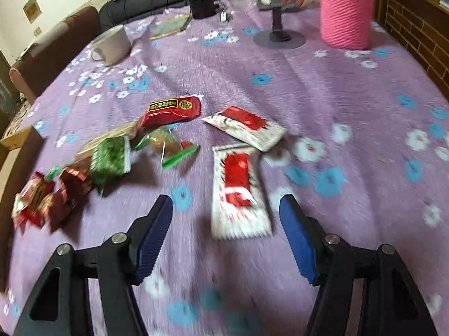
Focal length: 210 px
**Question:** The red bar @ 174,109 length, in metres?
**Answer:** 0.062m

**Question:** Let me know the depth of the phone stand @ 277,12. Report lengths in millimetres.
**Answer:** 247mm

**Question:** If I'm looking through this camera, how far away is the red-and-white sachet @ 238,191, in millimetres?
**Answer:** 136mm

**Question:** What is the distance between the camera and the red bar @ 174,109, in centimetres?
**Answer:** 19.7cm

